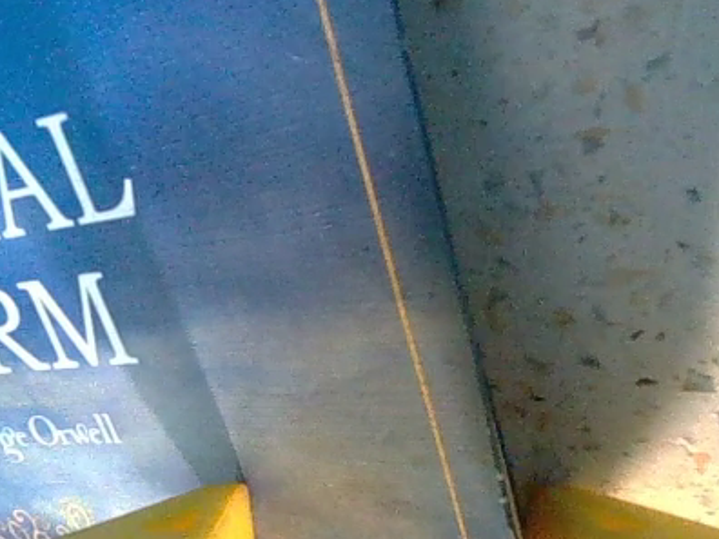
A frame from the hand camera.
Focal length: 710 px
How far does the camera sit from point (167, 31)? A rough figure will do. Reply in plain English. The distance between the lens and point (167, 31) is 3in.
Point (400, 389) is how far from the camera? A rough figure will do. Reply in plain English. Measured from the camera, point (400, 389) is 3in away.
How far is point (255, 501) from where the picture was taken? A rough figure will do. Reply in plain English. Seen from the camera, point (255, 501) lies at a depth of 4in.
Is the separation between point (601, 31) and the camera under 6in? yes
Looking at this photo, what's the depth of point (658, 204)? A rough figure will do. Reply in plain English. Relative to the camera, point (658, 204) sits at a depth of 3in.
